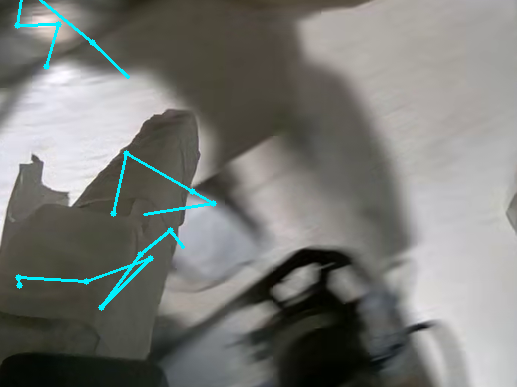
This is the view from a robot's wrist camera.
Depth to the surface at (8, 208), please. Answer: Roughly 27.7cm
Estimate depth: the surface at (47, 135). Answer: Roughly 26.2cm
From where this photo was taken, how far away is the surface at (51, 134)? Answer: Roughly 26.3cm
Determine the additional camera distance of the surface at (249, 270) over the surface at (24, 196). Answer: Roughly 4.4cm
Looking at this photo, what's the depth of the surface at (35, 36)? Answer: Roughly 24.8cm
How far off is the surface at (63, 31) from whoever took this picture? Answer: Roughly 24.9cm
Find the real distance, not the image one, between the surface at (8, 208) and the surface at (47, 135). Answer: Roughly 4.7cm
